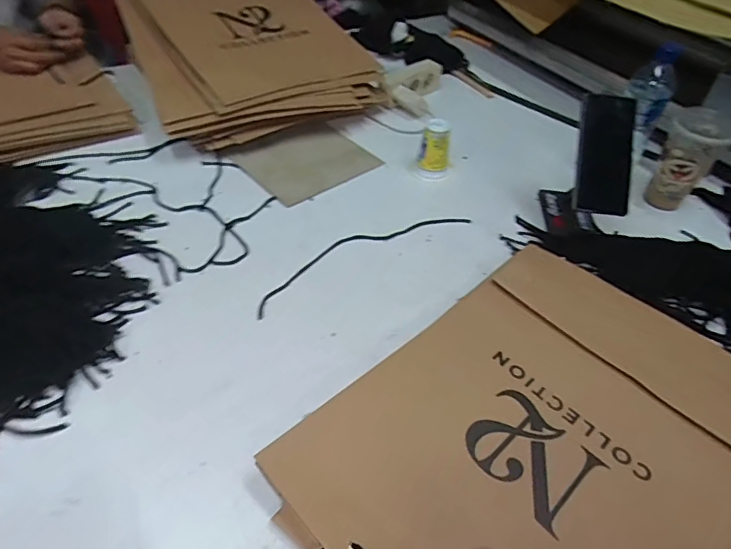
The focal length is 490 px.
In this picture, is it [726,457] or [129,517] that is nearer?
[129,517]

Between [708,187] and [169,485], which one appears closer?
[169,485]

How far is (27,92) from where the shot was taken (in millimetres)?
902

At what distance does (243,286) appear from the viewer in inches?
25.03

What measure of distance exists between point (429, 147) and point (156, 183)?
17.19 inches

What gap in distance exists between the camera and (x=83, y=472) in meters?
0.463

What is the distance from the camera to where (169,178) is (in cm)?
78.3

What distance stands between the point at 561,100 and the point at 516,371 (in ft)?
2.529

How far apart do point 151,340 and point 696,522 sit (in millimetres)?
586

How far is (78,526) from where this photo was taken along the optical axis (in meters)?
0.430

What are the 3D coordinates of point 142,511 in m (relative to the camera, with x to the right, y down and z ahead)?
(-0.202, 0.214, 0.443)

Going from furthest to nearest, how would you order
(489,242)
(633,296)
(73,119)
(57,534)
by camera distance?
(73,119)
(489,242)
(633,296)
(57,534)

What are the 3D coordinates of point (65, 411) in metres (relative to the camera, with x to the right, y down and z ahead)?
(-0.304, 0.139, 0.499)

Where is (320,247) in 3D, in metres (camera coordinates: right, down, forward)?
(-0.064, -0.038, 0.703)

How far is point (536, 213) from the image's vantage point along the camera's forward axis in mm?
769

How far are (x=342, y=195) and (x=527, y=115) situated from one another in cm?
50.9

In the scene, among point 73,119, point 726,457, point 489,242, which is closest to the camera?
point 726,457

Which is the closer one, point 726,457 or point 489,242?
point 726,457

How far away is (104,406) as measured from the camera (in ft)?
1.663

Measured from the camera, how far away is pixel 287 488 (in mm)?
428

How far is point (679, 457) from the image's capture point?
483mm

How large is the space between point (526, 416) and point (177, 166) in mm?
654

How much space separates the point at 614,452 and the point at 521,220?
1.244 ft
